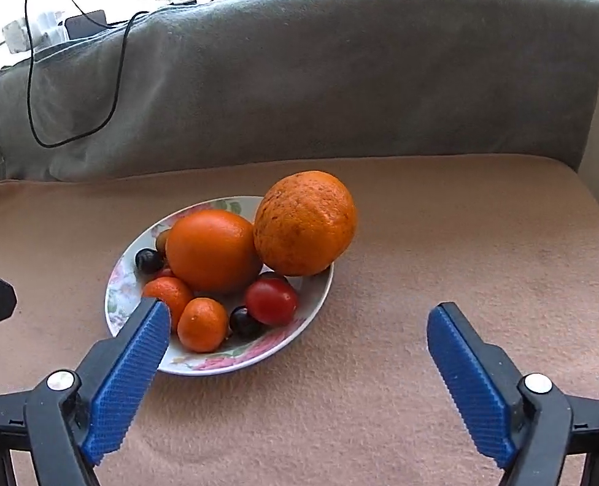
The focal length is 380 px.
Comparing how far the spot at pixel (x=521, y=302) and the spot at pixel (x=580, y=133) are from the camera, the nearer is the spot at pixel (x=521, y=302).
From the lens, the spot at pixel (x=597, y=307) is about 0.213 m away.
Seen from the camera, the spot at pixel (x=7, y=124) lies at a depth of 0.427 m.
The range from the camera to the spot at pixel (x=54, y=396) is 0.066 m.
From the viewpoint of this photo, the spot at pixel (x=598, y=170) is 0.336 m away.
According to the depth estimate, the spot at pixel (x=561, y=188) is 0.305 m from the camera.
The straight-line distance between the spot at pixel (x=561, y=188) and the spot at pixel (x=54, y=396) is 0.402 m.
